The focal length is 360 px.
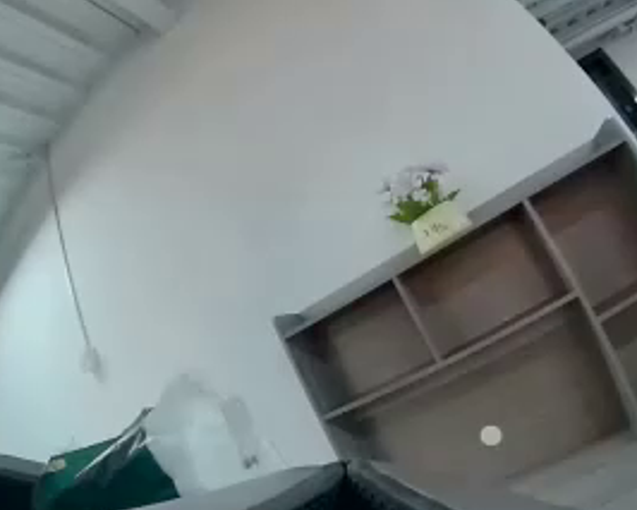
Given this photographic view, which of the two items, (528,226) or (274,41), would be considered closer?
(528,226)

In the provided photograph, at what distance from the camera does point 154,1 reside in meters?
1.34

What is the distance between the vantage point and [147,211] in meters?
1.35

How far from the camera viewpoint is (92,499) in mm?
147

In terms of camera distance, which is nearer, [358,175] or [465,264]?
[465,264]

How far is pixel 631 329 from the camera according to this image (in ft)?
2.04

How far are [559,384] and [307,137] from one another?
3.056 ft

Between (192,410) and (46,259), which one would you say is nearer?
(192,410)

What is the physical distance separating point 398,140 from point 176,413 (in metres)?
0.89

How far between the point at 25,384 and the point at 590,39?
5.17 metres

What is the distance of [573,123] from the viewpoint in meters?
0.73

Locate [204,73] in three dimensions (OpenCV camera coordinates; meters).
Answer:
(-0.434, -0.690, 1.295)

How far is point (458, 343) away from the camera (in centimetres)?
80.0

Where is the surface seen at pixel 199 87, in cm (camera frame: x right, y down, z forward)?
(-44.8, -63.1, 129.4)

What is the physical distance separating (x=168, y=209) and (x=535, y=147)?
1.18 metres

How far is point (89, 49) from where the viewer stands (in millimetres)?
1570

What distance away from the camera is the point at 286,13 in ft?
3.79

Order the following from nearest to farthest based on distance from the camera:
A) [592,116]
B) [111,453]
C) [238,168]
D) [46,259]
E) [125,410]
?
[111,453] < [592,116] < [238,168] < [125,410] < [46,259]

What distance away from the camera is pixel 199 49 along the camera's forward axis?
52.45 inches

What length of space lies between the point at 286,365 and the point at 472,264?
0.58 m

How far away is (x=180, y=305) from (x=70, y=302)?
0.80m

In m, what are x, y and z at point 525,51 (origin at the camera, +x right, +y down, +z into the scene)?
(0.520, -0.541, 0.792)

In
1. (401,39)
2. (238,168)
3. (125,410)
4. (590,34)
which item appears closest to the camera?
(401,39)
